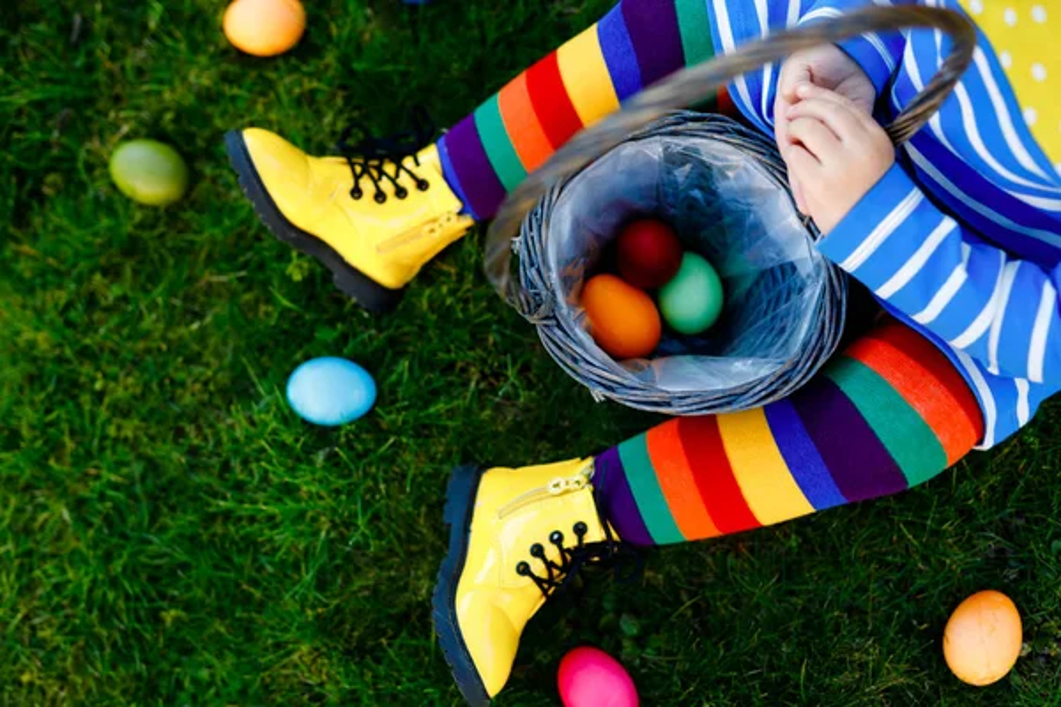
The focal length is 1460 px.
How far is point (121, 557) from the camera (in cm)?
100.7
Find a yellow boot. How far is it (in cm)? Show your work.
Pixel: (352, 207)
Edge pixels: (228, 158), (448, 244)
Size in the image = sqrt((448 - 228)**2 + (244 - 158)**2) = 236 px
Actual size ~ 15.7 cm
Depth = focal length * actual size / size in the image = 1460 * 15.7 / 236 = 97.1 cm
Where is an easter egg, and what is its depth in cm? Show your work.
Pixel: (982, 638)
Edge pixels: (969, 683), (996, 592)
Size in the image = sqrt((996 - 969)**2 + (683 - 592)**2) = 95 px
Actual size ~ 6.1 cm
Depth = focal length * actual size / size in the image = 1460 * 6.1 / 95 = 93.7 cm
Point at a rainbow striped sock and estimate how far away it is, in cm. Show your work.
Pixel: (796, 446)
Edge pixels: (605, 509), (969, 393)
Size in the image = sqrt((969 - 605)**2 + (509 - 393)**2) = 382 px
Actual size ~ 22.6 cm
Depth = focal length * actual size / size in the image = 1460 * 22.6 / 382 = 86.4 cm
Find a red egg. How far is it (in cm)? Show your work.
Pixel: (648, 253)
Edge pixels: (646, 220), (649, 288)
Size in the image = sqrt((649 - 646)**2 + (288 - 220)**2) = 68 px
Actual size ~ 4.3 cm
Depth = focal length * actual size / size in the image = 1460 * 4.3 / 68 = 92.3 cm
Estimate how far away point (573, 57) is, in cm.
90.5
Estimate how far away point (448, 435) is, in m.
1.010
